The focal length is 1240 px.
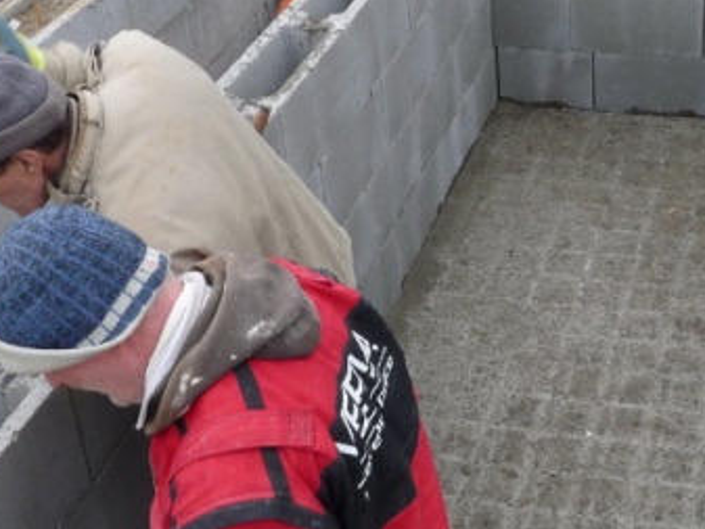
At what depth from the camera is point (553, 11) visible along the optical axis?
7419mm

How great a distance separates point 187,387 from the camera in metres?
2.11

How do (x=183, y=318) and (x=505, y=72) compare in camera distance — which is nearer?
(x=183, y=318)

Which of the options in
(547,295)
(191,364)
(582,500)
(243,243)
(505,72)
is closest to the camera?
(191,364)

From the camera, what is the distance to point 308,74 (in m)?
4.97

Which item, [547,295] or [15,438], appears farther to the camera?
[547,295]

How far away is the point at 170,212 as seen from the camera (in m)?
3.03

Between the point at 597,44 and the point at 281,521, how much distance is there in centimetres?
590

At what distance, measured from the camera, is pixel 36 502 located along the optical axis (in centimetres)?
333

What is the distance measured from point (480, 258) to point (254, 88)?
1899 millimetres

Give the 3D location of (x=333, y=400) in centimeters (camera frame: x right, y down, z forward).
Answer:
(-3, 24, 220)

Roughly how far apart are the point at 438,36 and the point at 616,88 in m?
1.50

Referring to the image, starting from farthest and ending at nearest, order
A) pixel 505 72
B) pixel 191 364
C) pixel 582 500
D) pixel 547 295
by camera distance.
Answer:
pixel 505 72, pixel 547 295, pixel 582 500, pixel 191 364

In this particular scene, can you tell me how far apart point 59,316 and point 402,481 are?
2.33ft

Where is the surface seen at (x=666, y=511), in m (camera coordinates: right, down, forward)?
(1.26, 0.99, 4.88)

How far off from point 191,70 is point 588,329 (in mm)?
2995

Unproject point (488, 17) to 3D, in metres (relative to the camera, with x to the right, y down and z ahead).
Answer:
(0.83, -1.50, 7.52)

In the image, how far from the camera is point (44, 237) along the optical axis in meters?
2.09

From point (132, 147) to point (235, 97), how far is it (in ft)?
5.83

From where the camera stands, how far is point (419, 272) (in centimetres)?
648

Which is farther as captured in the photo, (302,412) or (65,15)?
(65,15)

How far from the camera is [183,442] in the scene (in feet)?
7.07

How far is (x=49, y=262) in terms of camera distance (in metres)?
2.07
